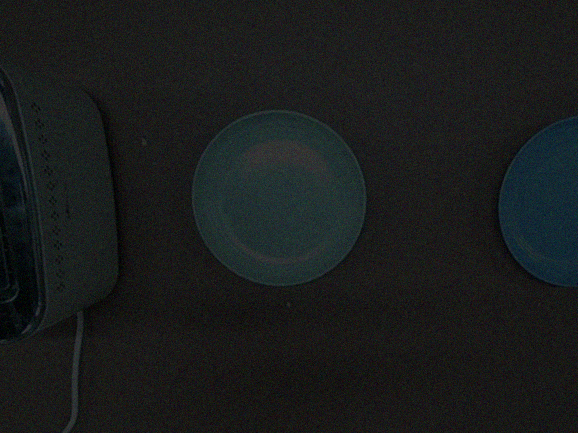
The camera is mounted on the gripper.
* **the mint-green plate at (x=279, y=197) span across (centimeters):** 19.9
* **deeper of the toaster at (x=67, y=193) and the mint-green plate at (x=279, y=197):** mint-green plate
